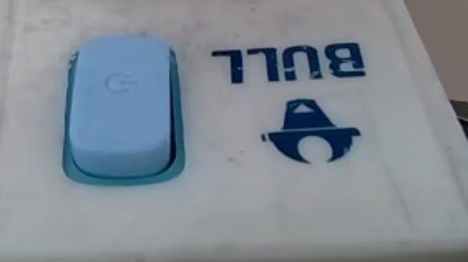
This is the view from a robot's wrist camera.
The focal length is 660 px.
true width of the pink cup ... pink cup not visible
